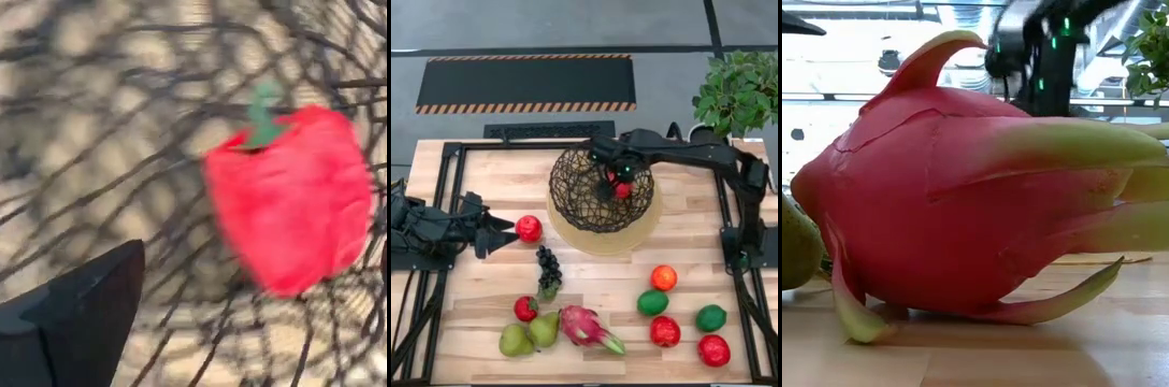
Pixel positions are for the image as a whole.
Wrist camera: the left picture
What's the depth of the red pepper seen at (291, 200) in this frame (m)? 0.153m.
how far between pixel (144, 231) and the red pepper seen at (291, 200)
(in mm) About 114mm apart.
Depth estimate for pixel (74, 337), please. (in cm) It's roughly 7.0cm from the lens.
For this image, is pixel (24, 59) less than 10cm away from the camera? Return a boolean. false
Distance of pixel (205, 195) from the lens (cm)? I'd estimate 22.9cm.
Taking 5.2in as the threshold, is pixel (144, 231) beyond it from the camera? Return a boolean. true
